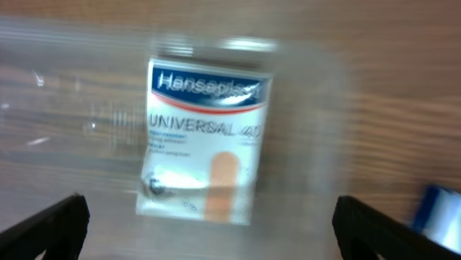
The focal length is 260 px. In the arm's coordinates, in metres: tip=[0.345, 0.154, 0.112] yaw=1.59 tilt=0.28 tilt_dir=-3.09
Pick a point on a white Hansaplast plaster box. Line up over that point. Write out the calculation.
White Hansaplast plaster box: at (205, 148)
Spot straight below the gripper: (208, 151)
Error right in the image: about -0.002 m
Error up in the image: about 0.002 m
Image right, in the arm's axes = (cos(yaw), sin(yaw)) = (cos(1.59), sin(1.59)) = (-0.019, 1.000)
Image up, in the arm's axes = (-sin(yaw), cos(yaw)) = (-1.000, -0.019)
Move = error right * image right + error up * image up = -0.002 * (-0.019, 1.000) + 0.002 * (-1.000, -0.019) = (-0.002, -0.002) m
New position = tip + move = (0.345, 0.154) + (-0.002, -0.002) = (0.343, 0.152) m
Length of the move = sqrt((-0.002)^2 + (-0.002)^2) = 0.003 m
Lined up already (within 0.02 m)? 0.003 < 0.02, so yes
